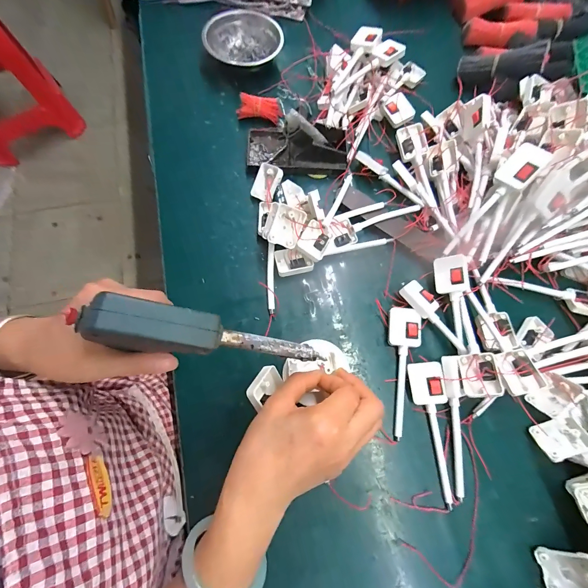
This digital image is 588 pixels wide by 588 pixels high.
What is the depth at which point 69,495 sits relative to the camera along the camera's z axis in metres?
0.188

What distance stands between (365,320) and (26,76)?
1.414 metres

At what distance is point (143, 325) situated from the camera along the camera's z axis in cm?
18.9

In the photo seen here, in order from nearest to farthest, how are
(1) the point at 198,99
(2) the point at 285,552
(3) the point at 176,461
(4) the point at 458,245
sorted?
(2) the point at 285,552, (3) the point at 176,461, (4) the point at 458,245, (1) the point at 198,99

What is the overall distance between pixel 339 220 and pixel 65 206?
4.147 feet

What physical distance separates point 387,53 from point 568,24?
15.06 inches

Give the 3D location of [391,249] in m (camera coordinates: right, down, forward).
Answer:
(0.136, -0.062, 0.413)

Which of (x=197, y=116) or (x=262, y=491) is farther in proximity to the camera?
(x=197, y=116)

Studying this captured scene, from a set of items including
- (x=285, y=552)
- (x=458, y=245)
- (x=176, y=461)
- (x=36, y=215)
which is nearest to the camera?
(x=285, y=552)

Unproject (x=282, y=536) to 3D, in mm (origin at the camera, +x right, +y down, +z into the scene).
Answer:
(-12, 256, 311)

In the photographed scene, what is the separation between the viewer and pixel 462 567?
314 mm

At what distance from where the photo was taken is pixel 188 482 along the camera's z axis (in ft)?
1.061

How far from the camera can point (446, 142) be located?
430 millimetres

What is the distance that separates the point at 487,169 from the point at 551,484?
0.387m

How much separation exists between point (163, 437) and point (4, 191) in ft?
5.006

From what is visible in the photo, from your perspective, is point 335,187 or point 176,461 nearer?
point 176,461

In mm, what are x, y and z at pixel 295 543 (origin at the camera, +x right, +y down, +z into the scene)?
(1, 260, 307)

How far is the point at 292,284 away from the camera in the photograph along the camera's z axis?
39.6 centimetres

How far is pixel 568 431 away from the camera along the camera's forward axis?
341 millimetres

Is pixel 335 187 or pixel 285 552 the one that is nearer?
pixel 285 552

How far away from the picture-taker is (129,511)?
0.229 meters

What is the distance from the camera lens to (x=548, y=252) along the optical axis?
1.268 ft

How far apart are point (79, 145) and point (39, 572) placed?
5.102 ft
